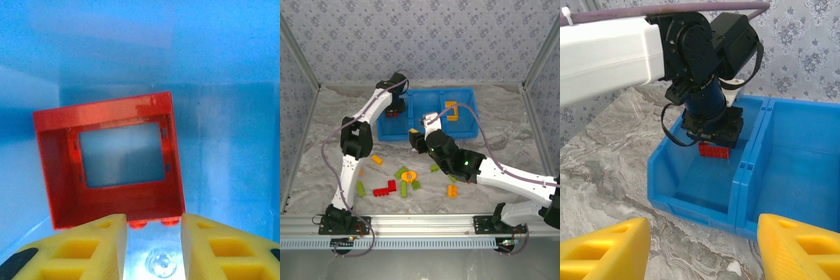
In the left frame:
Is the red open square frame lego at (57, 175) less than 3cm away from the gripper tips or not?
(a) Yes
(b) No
(b) No
